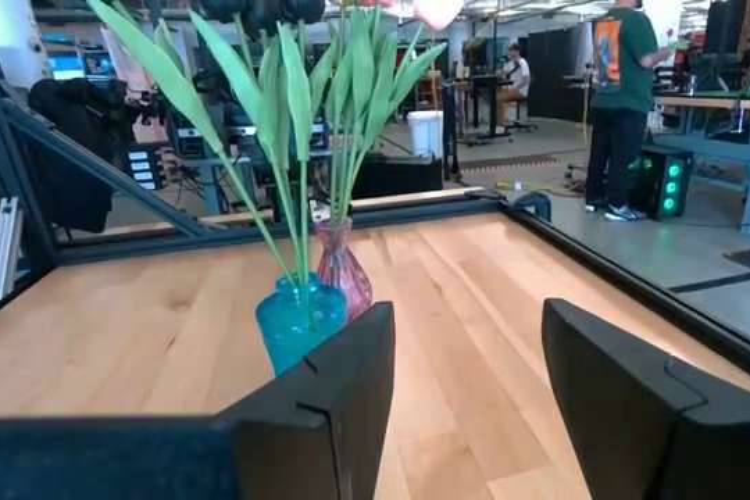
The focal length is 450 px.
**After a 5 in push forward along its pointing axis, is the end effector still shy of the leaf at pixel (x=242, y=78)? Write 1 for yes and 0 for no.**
1

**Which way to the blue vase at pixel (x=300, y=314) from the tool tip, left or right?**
Left, as far as I can tell.

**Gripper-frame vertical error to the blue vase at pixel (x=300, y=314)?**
Move the gripper 103 mm down.

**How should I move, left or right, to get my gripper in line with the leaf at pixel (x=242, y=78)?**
Left, judging by the image.

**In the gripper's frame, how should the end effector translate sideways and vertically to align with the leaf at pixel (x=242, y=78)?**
It's 134 mm left and 57 mm up in the gripper's frame.

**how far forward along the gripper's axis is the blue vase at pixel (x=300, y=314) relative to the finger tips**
That'd be 193 mm.

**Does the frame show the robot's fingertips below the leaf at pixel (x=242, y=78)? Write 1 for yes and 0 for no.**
1.

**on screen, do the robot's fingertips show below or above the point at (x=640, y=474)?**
The robot's fingertips appear above the point at (x=640, y=474) in the shot.

